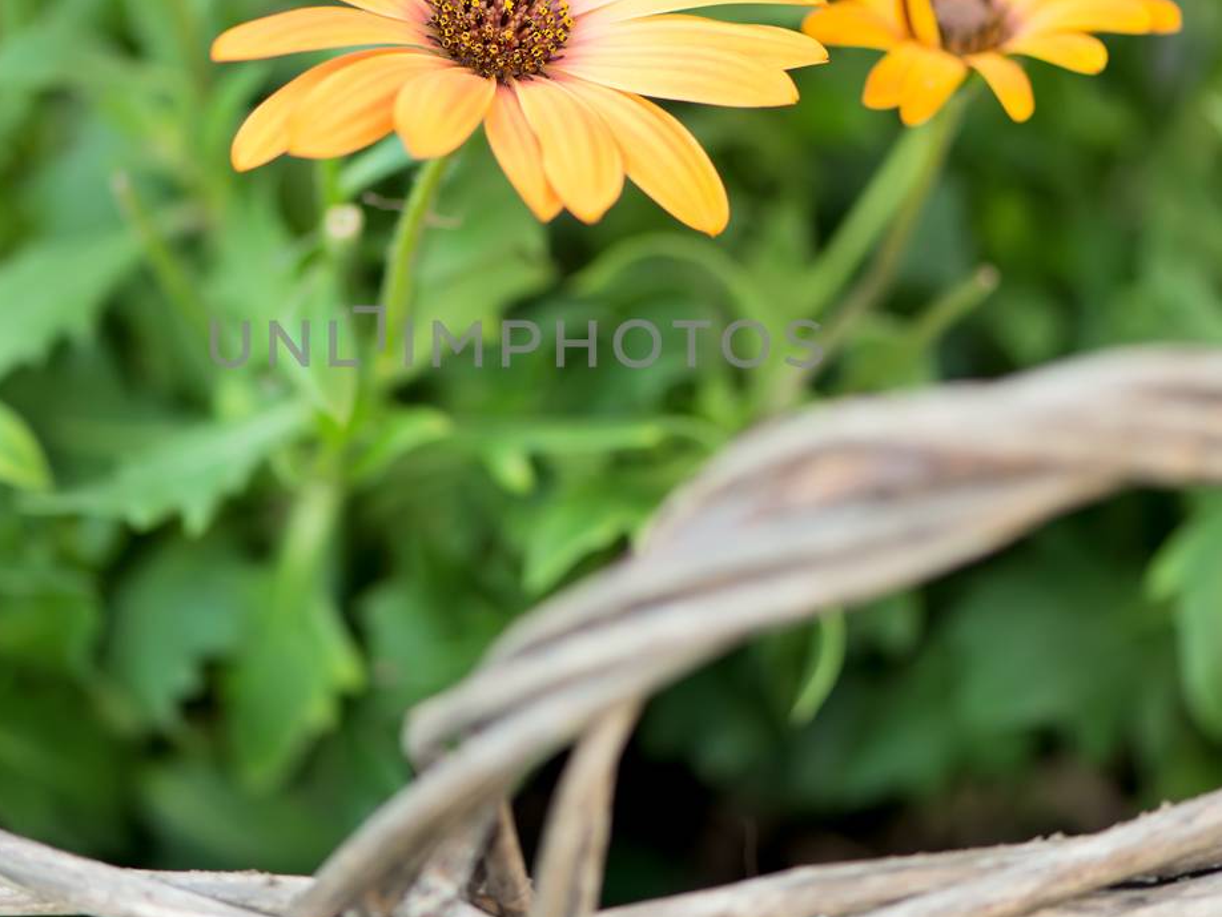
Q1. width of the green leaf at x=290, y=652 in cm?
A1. 1.3 cm.

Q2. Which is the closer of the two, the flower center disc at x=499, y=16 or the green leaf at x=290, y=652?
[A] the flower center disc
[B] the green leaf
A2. [A]

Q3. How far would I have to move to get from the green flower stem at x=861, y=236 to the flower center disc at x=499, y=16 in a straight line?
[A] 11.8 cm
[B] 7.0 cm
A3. [B]

